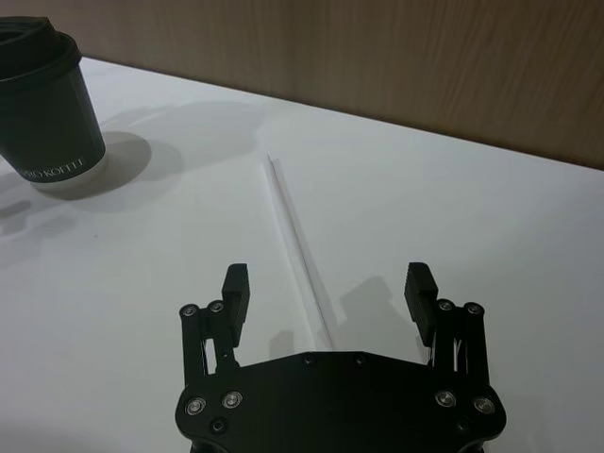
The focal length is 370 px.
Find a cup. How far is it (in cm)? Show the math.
Position in the image: (51, 141)
Edges: (52, 25), (52, 190)
Size in the image = 190 - 25 = 165 px
Actual size ≈ 11.5 cm
Depth = focal length * actual size / size in the image = 370 * 11.5 / 165 = 25.8 cm
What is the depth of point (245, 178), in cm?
30.6
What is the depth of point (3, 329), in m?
0.212
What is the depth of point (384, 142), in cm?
34.2
